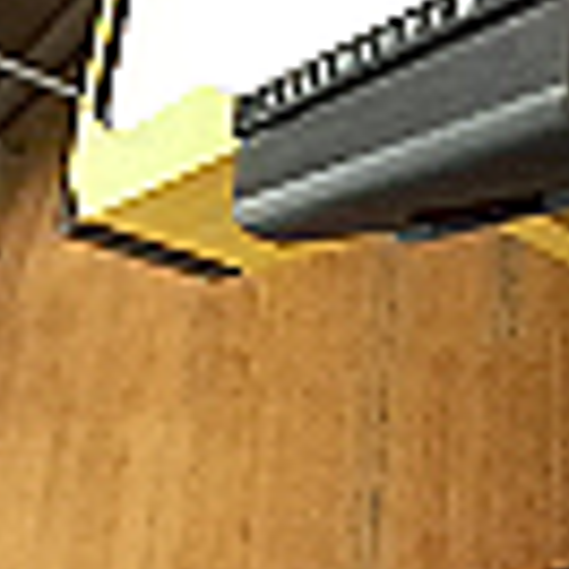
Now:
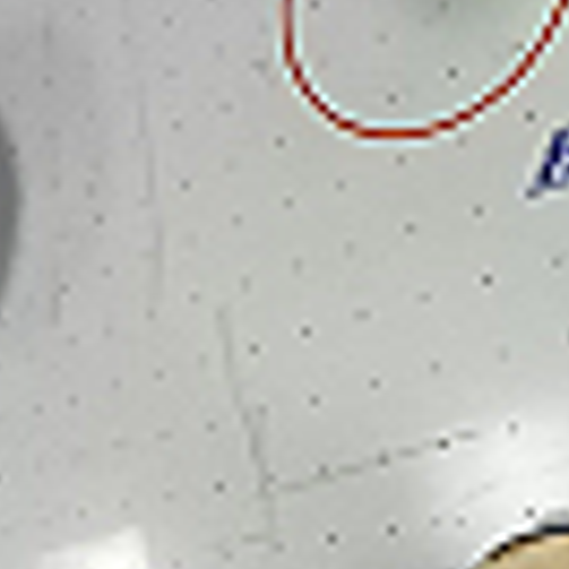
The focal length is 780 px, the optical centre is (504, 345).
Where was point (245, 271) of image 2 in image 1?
out of view
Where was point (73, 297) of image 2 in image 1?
out of view
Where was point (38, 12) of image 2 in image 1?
out of view
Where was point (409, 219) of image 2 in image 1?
out of view
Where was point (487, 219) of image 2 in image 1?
out of view
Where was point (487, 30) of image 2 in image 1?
out of view
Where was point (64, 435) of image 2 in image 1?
out of view
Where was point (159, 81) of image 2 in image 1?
out of view
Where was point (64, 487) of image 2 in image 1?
out of view
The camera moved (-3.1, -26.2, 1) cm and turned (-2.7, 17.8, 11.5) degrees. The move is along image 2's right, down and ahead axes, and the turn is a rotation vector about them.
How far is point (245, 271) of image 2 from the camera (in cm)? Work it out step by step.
Same point in image 1: out of view, so can't triangulate
Depth ≈ 27.3 cm
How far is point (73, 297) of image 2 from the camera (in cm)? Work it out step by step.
Same point in image 1: out of view, so can't triangulate
Depth ≈ 31.4 cm
